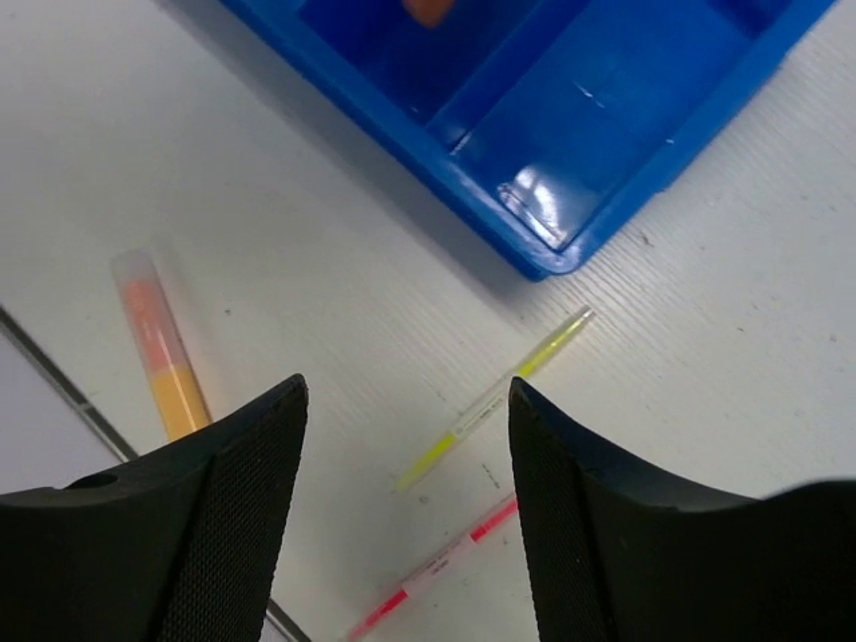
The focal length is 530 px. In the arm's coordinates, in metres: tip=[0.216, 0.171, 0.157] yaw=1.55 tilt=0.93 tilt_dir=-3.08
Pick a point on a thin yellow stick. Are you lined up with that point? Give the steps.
Thin yellow stick: pixel (495, 401)
Spot straight below the gripper: (444, 367)
Gap right in the picture ≈ 0.028 m
Gap up in the picture ≈ -0.019 m
Picture right, in the arm's axes = (cos(yaw), sin(yaw)) = (cos(1.55), sin(1.55)) = (0.021, 1.000)
Picture up, in the arm's axes = (-sin(yaw), cos(yaw)) = (-1.000, 0.021)
Move = gap right × picture right + gap up × picture up = 0.028 × (0.021, 1.000) + (-0.019) × (-1.000, 0.021) = (0.020, 0.028) m
New position = tip + move = (0.216, 0.171) + (0.020, 0.028) = (0.236, 0.199) m
Distance to move = √(0.020² + 0.028²) = 0.034 m
Lined up (within 0.02 m)? 0.034 ≥ 0.02, so no
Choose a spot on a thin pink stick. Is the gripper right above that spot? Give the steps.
Thin pink stick: pixel (435, 569)
Spot straight below the gripper: (444, 367)
Gap right in the picture ≈ -0.004 m
Gap up in the picture ≈ -0.114 m
Picture right, in the arm's axes = (cos(yaw), sin(yaw)) = (cos(1.55), sin(1.55)) = (0.021, 1.000)
Picture up, in the arm's axes = (-sin(yaw), cos(yaw)) = (-1.000, 0.021)
Move = gap right × picture right + gap up × picture up = -0.004 × (0.021, 1.000) + (-0.114) × (-1.000, 0.021) = (0.114, -0.006) m
New position = tip + move = (0.216, 0.171) + (0.114, -0.006) = (0.330, 0.165) m
Distance to move = √(0.114² + (-0.006)²) = 0.114 m
Lined up (within 0.02 m)? 0.114 ≥ 0.02, so no
